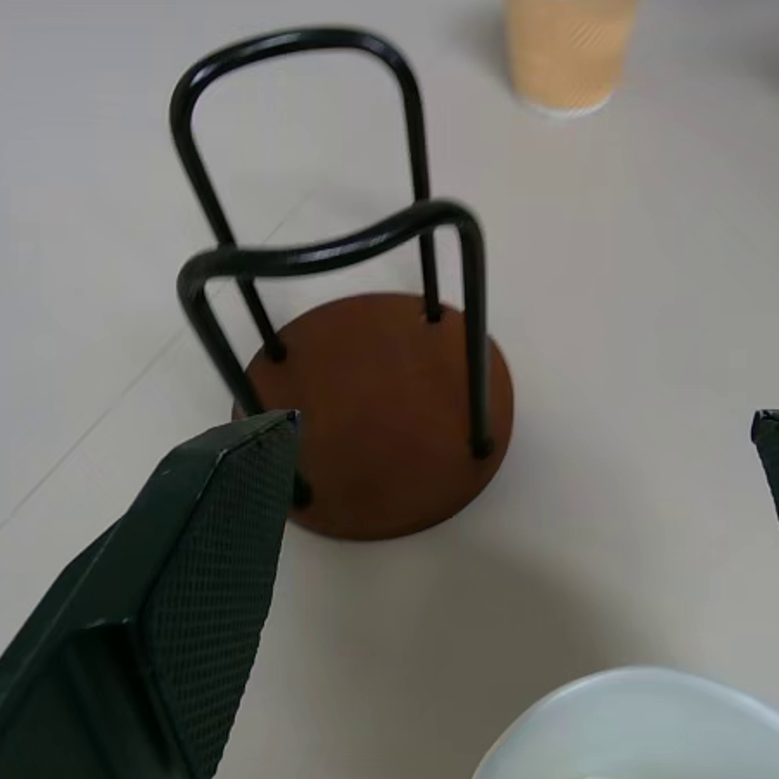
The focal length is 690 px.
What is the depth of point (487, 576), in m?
0.221
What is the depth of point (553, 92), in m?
0.334
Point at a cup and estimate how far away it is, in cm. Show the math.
Position in the image: (569, 12)
Endpoints: (508, 41), (627, 41)
Span in pixels = 627 - 508 = 119 px
True span ~ 5.6 cm
Distance = focal length * true span / span in pixels = 690 * 5.6 / 119 = 32.5 cm
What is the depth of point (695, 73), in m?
0.359
